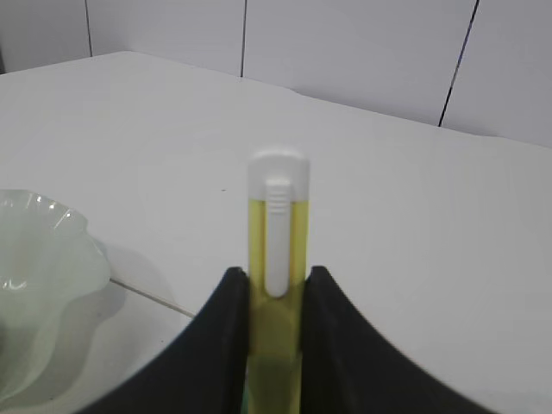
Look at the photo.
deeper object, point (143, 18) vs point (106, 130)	point (143, 18)
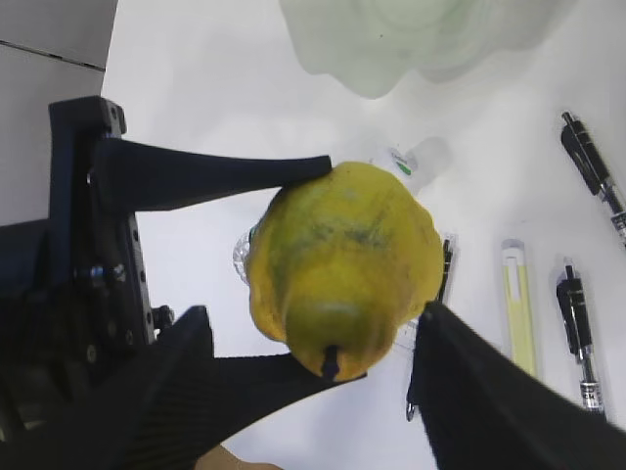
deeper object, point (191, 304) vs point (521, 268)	point (191, 304)
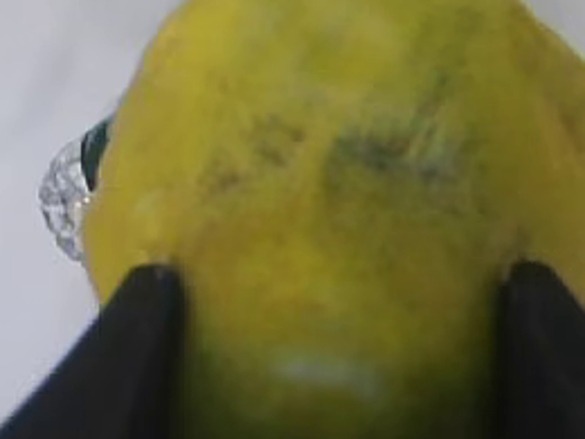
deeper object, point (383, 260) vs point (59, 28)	point (59, 28)
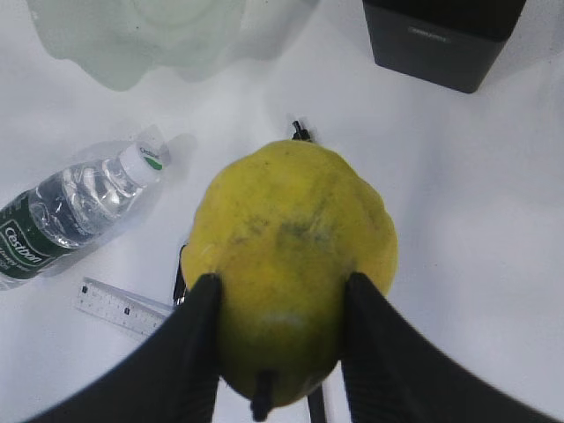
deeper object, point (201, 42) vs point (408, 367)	point (201, 42)
